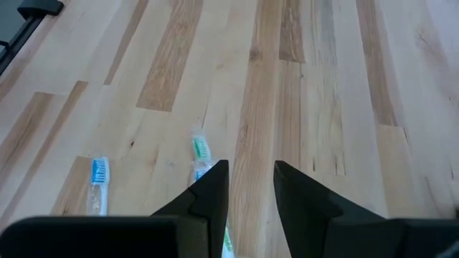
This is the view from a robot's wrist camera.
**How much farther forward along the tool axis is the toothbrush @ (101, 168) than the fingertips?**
11.7cm

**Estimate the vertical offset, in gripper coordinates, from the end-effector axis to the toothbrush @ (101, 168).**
6.7cm down

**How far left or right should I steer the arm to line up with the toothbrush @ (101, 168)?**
14.5cm left

